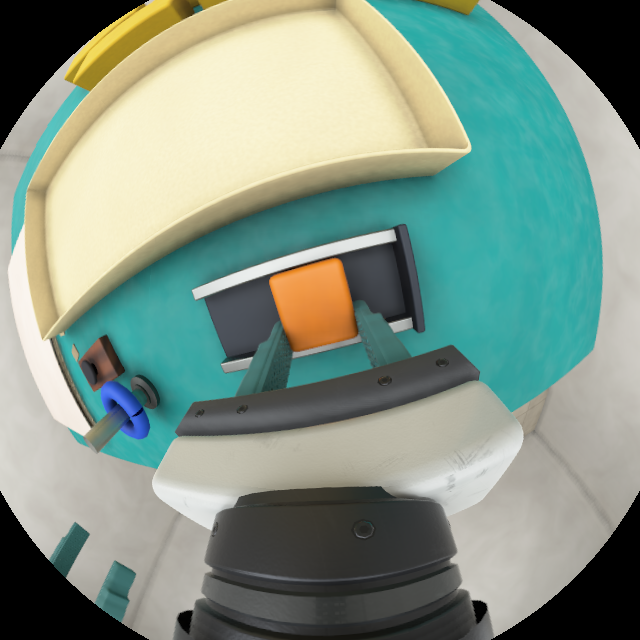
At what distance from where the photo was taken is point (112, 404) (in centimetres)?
18.4

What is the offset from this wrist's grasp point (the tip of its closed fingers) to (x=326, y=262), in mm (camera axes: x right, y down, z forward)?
(3, -43, -37)

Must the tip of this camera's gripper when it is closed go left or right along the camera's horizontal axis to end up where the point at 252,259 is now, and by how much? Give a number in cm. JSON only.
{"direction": "left", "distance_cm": 6.4}

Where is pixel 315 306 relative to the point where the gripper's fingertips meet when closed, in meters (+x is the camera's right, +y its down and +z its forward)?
(-0.005, -0.013, -0.030)

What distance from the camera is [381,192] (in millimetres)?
169

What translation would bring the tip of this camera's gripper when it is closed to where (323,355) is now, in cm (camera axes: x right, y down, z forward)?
(0.2, 3.2, 2.9)

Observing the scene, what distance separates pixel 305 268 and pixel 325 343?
57mm

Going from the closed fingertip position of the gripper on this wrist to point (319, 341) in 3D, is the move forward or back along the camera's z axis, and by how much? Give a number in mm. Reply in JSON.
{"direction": "back", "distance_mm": 23}

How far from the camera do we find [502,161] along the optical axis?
0.144m

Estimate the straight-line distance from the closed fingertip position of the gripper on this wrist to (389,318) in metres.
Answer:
0.060

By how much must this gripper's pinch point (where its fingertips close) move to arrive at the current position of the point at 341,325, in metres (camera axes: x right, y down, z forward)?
(0.014, 0.001, -0.026)

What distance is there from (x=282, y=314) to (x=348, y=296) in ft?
0.163

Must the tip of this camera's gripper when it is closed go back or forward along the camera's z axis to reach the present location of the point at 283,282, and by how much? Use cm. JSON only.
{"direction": "back", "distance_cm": 3.5}

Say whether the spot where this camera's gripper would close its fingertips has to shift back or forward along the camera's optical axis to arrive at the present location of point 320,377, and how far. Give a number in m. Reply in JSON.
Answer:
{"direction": "forward", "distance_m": 0.036}

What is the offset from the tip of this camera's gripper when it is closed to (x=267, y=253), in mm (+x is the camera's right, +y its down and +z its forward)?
(-49, -63, 2)

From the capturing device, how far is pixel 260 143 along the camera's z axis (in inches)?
6.00

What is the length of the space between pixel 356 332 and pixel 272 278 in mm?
73

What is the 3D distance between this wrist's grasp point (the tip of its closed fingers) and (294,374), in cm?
7.1

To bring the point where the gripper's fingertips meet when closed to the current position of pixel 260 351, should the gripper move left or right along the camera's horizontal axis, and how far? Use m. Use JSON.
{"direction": "left", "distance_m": 0.041}

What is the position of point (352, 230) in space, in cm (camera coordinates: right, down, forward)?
(2.9, -7.9, 18.0)
